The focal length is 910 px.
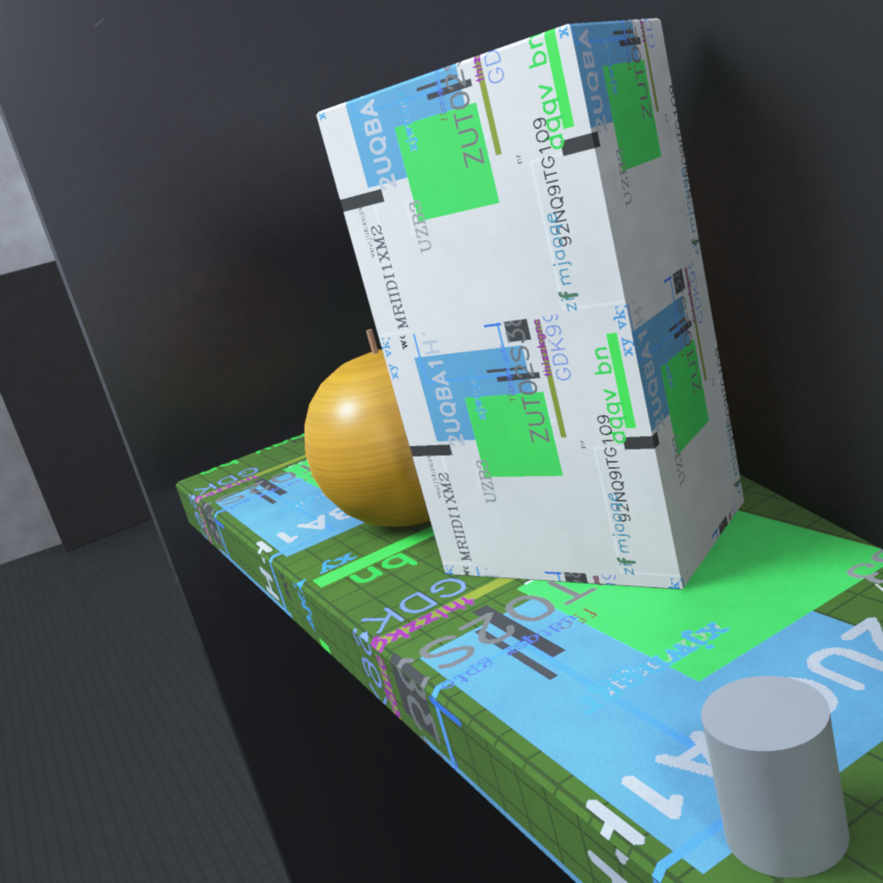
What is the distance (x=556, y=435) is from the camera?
0.939 feet

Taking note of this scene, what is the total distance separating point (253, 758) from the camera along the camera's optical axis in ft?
2.308

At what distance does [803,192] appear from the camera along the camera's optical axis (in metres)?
0.259

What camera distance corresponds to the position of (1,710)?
7.147 ft

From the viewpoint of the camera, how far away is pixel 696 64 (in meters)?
0.296

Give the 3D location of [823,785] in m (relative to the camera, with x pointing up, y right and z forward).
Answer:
(-0.063, 0.070, 0.167)

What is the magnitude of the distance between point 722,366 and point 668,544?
0.311 feet

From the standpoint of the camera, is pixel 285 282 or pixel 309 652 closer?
pixel 285 282

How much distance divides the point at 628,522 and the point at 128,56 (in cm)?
49.2

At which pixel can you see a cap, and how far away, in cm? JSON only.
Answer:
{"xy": [776, 775], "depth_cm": 16.4}

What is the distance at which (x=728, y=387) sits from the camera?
34.3cm

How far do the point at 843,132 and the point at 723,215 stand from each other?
2.89 inches

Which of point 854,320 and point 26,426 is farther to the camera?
point 26,426

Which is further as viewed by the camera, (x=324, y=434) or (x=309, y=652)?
(x=309, y=652)

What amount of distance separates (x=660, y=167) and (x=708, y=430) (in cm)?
8.7

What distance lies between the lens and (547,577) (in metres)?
0.310

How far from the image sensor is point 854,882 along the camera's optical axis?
167 mm

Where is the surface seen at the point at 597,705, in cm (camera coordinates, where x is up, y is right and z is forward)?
(-6.9, 4.1, 23.8)
